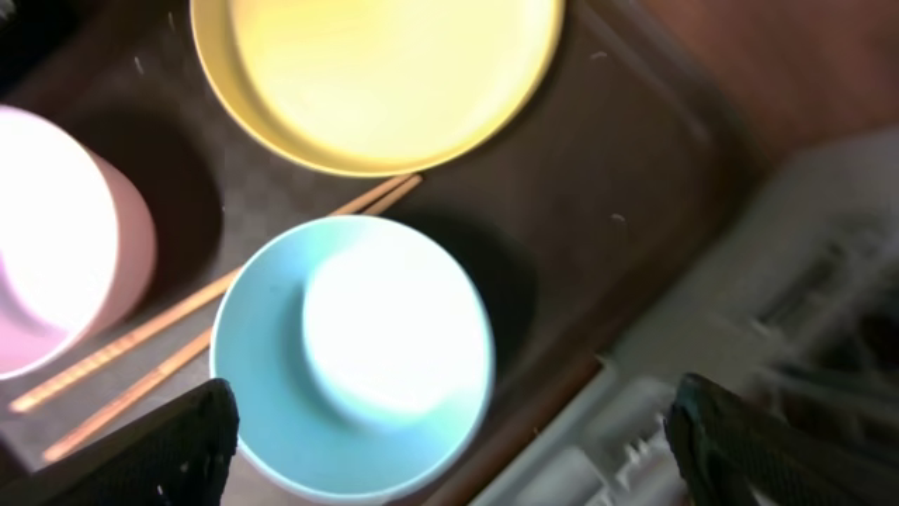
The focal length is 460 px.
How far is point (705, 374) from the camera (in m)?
0.173
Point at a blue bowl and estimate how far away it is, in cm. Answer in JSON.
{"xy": [339, 463], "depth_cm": 20.8}
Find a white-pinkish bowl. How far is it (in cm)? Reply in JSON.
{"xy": [76, 222], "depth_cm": 23.0}
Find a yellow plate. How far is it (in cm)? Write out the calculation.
Pixel: (370, 85)
Endpoints: (214, 88), (534, 88)
Size in the image = 534 - 214 = 320 px
Physical size ≈ 15.7 cm
Distance = focal length · physical size / size in the image = 460 · 15.7 / 320 = 22.6 cm
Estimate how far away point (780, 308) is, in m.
0.172
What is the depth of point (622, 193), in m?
0.235
